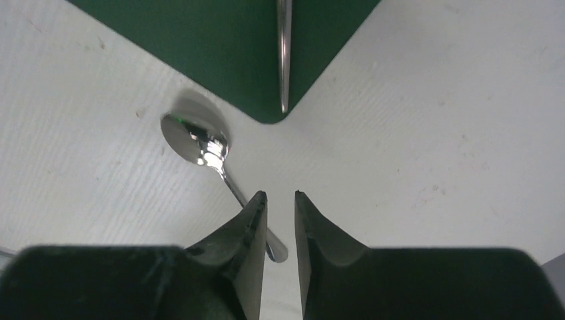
Q: Estimate the camera's range to the spoon seen at (194, 131). A rough figure will do.
A: Roughly 196mm
Q: lateral delta fingertips to the spoon seen at (194, 131)
A rough figure will do.
A: Left by 59mm
